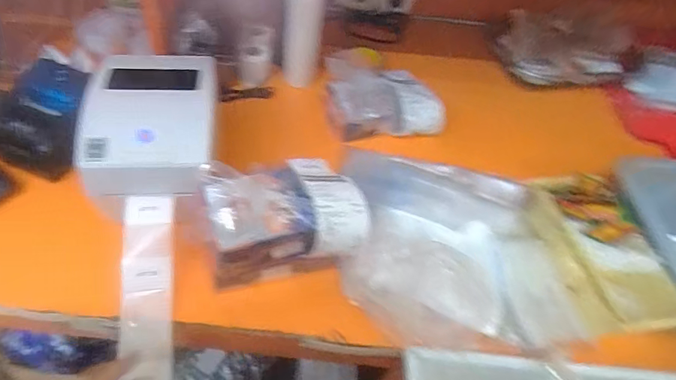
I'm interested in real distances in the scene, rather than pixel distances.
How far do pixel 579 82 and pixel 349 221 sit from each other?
64.2 cm

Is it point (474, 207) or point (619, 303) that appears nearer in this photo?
point (619, 303)

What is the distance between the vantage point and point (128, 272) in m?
0.556

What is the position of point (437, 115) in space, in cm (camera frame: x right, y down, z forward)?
(17.2, -13.3, 76.5)

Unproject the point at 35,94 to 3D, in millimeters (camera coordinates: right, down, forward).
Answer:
(-525, -165, 686)

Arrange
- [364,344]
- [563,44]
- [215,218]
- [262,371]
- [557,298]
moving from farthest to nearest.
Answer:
[262,371], [563,44], [557,298], [364,344], [215,218]

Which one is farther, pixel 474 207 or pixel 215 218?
pixel 474 207

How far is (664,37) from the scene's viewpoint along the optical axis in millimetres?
969

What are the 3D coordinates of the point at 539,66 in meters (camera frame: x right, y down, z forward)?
(0.395, -0.248, 0.878)

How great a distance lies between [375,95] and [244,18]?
0.327 m

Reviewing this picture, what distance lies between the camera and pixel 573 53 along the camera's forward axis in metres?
0.863

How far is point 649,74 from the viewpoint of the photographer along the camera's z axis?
0.879 meters

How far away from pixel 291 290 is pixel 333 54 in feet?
1.901

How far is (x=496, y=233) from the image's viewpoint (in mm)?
667

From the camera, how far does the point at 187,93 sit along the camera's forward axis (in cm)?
60.1

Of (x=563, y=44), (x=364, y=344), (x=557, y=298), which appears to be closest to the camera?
(x=364, y=344)

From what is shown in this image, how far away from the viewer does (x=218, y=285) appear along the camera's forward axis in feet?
1.914

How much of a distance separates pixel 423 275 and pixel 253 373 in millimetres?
687

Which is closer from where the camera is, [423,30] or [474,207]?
[474,207]

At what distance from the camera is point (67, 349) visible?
2.889ft

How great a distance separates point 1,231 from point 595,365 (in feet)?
2.789

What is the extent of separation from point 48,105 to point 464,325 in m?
0.734

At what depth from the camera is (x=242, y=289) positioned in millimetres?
594
